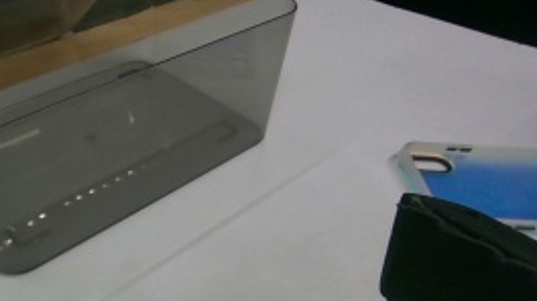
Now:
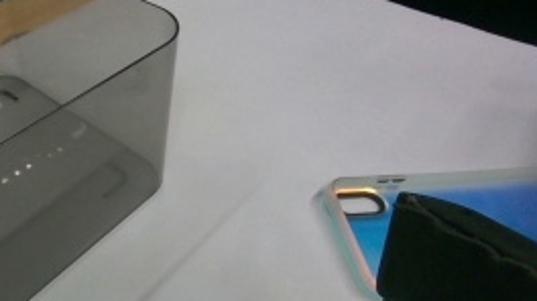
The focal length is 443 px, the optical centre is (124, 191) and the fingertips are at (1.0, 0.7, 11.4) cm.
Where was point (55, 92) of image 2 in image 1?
[181, 74]
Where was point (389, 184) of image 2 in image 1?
[457, 152]
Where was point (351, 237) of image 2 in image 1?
[423, 185]
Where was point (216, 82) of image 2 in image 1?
[309, 79]
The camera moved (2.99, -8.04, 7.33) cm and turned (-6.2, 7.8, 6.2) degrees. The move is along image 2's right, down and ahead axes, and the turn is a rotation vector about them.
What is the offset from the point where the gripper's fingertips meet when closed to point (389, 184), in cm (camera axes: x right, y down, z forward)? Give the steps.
Same point in image 1: (457, 152)
Lens distortion: small
With the camera's turn undone = (457, 152) rotated by (6.2, -7.8, -6.2) degrees = (368, 78)
Shift in y = 78 − 184 = -106 px
Pixels from centre = 78 − 191 = -113 px
Depth = (focal length × move down − pixels from centre × move ahead) / shift = (443 × (-8.04) − (-113) × 7.33) / (-106) = (-3561.72 − (-828.29)) / (-106) = -2733.43 / (-106) = 25.8 cm
Right of the camera ≈ 15.6 cm
Down from the camera ≈ -0.5 cm
Offset = (right, down, depth) − fingertips = (15.6, -0.5, 25.8) − (1.0, 0.7, 11.4) = (14.6, -1.2, 14.4) cm
Between the fingers? no
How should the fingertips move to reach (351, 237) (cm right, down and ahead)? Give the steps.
Same point in image 1: (423, 185)
Lens distortion: small
With the camera's turn undone = (423, 185) rotated by (6.2, -7.8, -6.2) degrees = (340, 112)
Shift in y = 112 − 237 = -125 px
Pixels from centre = 112 − 191 = -79 px
Depth = (focal length × move down − pixels from centre × move ahead) / shift = (443 × (-8.04) − (-79) × 7.33) / (-125) = (-3561.72 − (-579.07)) / (-125) = -2982.65 / (-125) = 23.9 cm
Right of the camera = (x − centre x) × depth / focal length = (351 − 124) × 23.9 / 443 = 12.2 cm
Down from the camera = (y − centre y) × depth / focal length = (237 − 191) × 23.9 / 443 = 2.5 cm
Offset = (right, down, depth) − fingertips = (12.2, 2.5, 23.9) − (1.0, 0.7, 11.4) = (11.2, 1.8, 12.5) cm
Between the fingers? no
